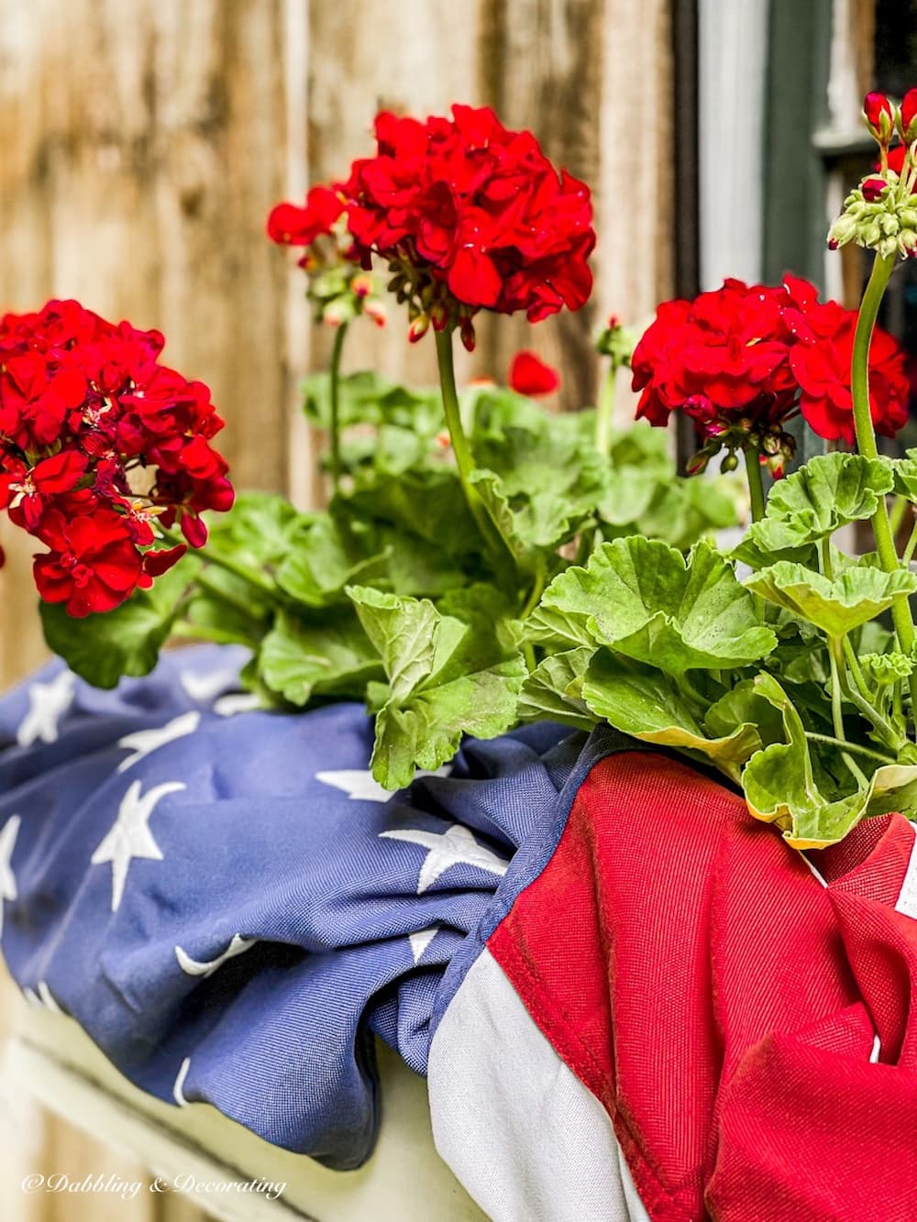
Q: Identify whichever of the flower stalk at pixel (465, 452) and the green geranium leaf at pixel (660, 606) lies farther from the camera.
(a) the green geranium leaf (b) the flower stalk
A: b
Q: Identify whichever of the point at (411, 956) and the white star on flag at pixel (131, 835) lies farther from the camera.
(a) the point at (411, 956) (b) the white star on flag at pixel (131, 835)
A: b
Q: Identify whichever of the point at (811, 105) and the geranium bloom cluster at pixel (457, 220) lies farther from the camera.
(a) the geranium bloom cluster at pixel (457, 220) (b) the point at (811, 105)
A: b
